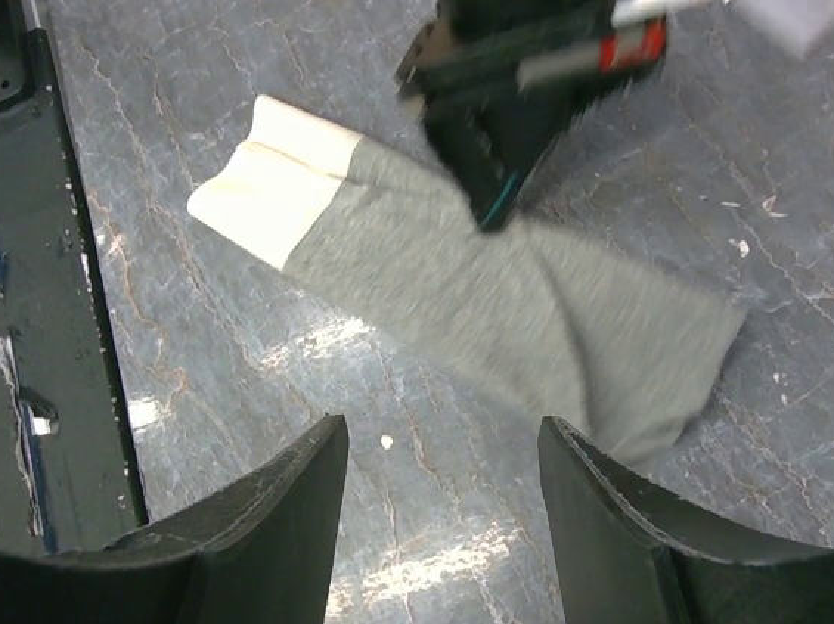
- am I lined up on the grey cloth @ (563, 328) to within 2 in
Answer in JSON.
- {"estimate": false}
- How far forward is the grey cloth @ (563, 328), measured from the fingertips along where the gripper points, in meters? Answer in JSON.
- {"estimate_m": 0.119}
